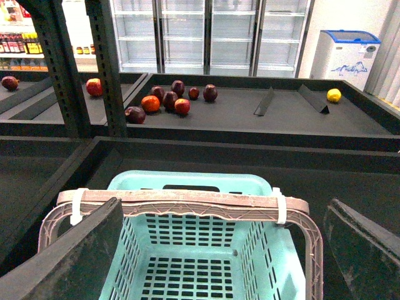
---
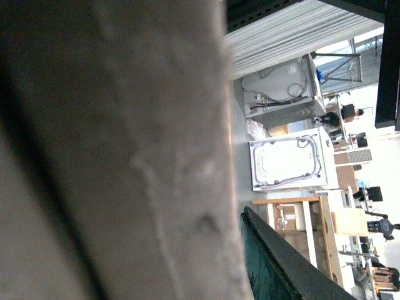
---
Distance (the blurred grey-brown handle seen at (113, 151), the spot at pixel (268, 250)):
2.1 inches
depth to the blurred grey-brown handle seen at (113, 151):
2.0 inches
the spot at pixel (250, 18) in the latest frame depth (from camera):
27.2 inches
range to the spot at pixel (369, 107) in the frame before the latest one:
47.2 inches
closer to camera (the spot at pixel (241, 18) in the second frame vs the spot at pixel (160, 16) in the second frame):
the spot at pixel (160, 16) in the second frame
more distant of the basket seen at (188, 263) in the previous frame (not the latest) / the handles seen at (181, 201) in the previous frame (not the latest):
the basket
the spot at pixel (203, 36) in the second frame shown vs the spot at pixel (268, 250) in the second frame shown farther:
the spot at pixel (268, 250) in the second frame shown
